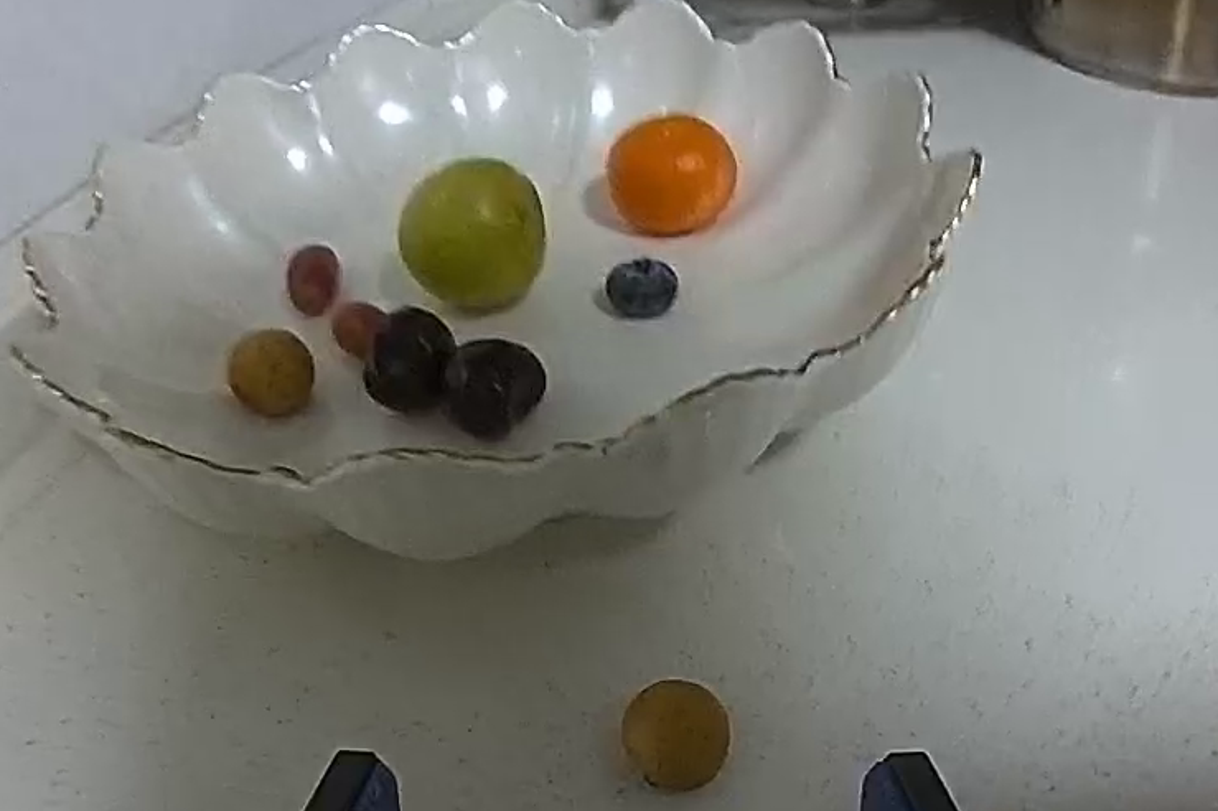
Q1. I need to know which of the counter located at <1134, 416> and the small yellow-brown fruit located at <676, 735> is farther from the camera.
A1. counter

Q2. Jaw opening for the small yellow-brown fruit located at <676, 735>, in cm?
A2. 2

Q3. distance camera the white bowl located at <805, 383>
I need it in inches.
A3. 8

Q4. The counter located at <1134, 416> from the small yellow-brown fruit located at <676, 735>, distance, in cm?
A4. 18

